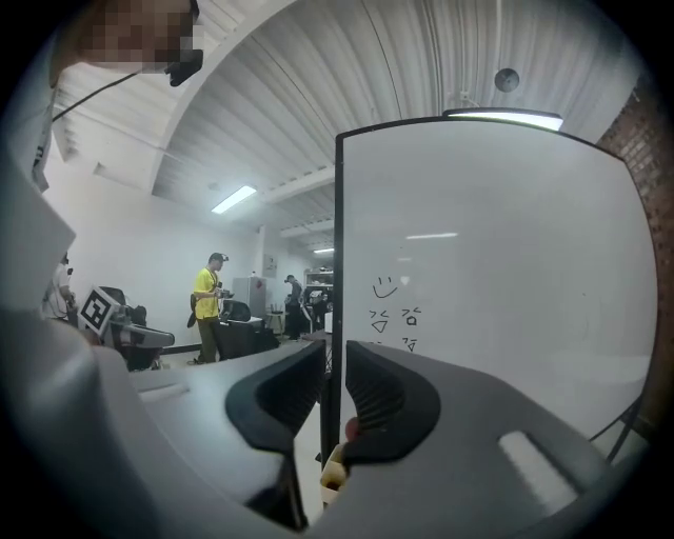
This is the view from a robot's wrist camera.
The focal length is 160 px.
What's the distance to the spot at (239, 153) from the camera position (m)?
1.503

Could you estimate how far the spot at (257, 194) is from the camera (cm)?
242.6

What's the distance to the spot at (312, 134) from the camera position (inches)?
54.0

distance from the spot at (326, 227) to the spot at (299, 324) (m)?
2.291

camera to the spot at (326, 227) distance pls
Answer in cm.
355.6

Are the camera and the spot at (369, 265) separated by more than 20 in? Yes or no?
No.

